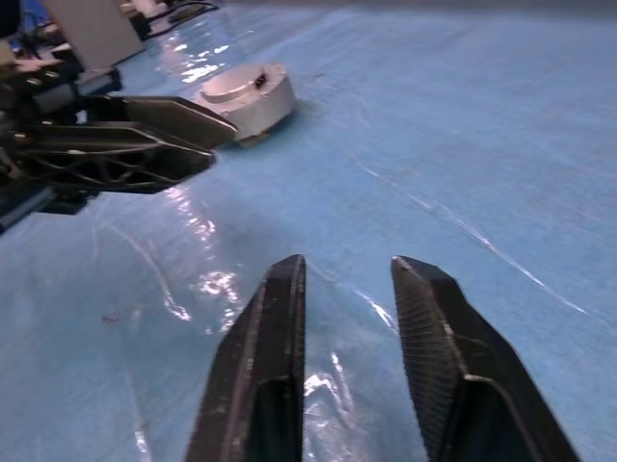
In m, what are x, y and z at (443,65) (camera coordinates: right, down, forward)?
(0.120, -0.147, 0.327)

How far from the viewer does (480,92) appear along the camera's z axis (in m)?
0.275

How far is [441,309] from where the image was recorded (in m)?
0.072

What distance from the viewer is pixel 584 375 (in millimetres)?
126

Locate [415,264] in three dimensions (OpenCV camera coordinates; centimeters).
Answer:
(2.7, 0.7, 9.2)

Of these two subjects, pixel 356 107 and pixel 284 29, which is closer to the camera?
pixel 356 107

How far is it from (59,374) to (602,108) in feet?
1.124

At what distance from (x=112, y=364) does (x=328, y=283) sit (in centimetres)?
11.9

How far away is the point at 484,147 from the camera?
0.226 meters

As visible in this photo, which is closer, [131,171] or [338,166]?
[131,171]

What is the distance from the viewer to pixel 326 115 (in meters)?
0.321

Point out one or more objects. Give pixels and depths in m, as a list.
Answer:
- lid (229, 83): 0.314 m

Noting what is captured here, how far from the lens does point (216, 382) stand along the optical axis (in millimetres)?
62

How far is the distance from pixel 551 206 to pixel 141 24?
94.0 cm

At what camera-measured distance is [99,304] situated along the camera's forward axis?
0.773ft

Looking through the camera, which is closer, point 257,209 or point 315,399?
point 315,399

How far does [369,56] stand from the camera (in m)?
0.394
